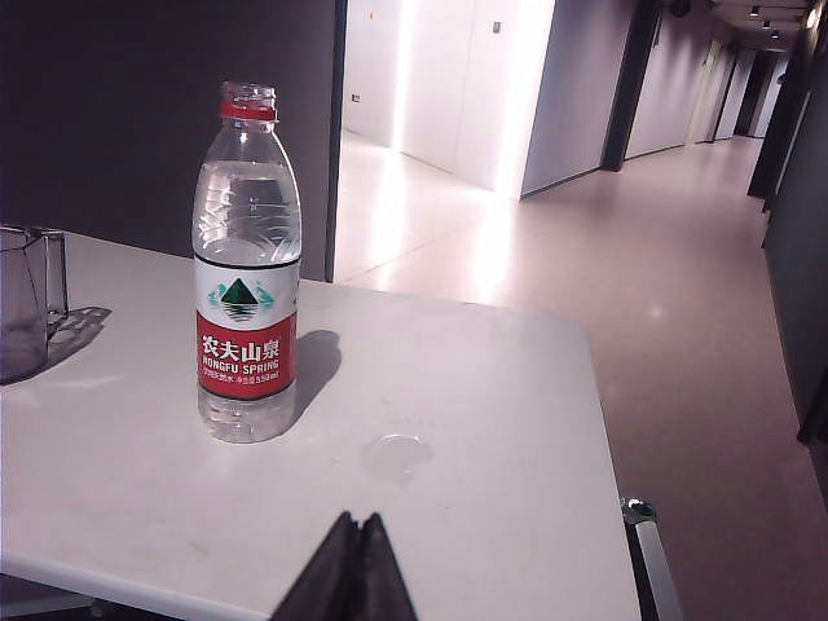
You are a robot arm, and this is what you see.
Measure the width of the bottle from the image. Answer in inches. 2.4
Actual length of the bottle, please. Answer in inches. 8.9
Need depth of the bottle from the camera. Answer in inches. 13.4
